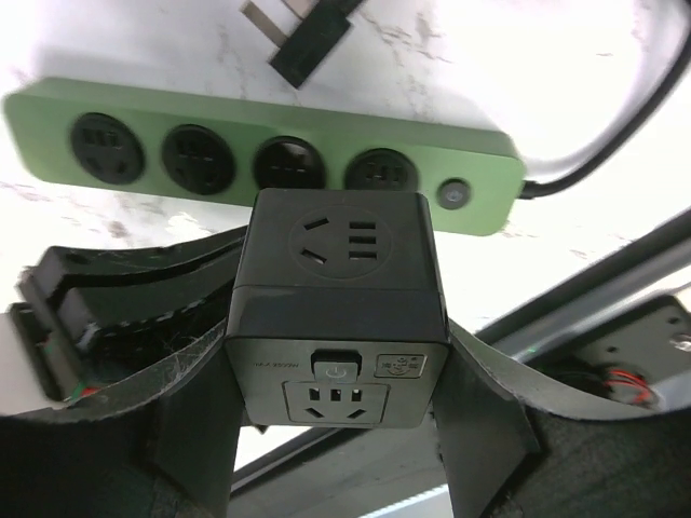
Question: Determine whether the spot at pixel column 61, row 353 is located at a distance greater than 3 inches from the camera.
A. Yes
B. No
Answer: A. Yes

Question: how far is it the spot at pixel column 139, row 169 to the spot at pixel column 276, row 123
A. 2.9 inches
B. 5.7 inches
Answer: A. 2.9 inches

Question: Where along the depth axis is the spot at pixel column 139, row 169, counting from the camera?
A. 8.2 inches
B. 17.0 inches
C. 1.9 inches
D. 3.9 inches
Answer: A. 8.2 inches

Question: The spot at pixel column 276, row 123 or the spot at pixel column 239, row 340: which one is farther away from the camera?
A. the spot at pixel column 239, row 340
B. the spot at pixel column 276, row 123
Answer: B. the spot at pixel column 276, row 123

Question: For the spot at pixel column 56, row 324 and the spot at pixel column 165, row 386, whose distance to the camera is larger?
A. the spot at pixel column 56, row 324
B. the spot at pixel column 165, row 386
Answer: A. the spot at pixel column 56, row 324

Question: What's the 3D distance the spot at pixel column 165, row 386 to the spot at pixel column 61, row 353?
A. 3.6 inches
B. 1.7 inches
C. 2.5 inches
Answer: C. 2.5 inches

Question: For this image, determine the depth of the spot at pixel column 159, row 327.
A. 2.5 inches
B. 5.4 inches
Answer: B. 5.4 inches

